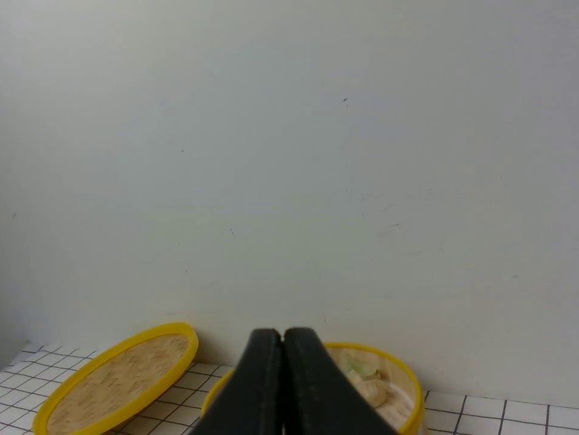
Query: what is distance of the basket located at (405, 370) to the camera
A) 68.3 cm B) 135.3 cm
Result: A)
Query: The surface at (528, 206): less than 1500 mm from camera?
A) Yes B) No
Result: A)
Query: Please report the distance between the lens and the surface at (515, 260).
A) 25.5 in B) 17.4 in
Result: A)
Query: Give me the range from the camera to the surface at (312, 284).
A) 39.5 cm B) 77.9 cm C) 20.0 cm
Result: B)
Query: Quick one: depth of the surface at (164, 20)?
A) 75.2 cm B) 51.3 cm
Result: A)
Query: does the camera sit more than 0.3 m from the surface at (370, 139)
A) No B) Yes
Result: B)
